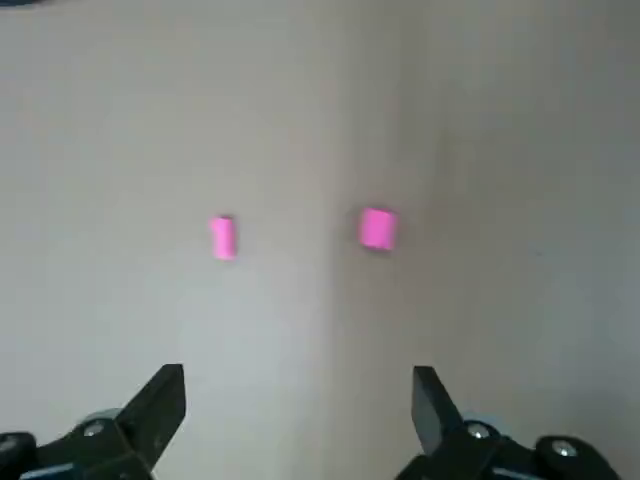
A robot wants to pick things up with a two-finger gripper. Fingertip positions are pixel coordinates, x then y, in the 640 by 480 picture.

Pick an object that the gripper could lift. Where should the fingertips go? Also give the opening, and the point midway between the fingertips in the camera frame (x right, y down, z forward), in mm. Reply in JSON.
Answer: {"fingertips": [[345, 251], [411, 206]], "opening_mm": 72, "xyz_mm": [52, -15, 355]}

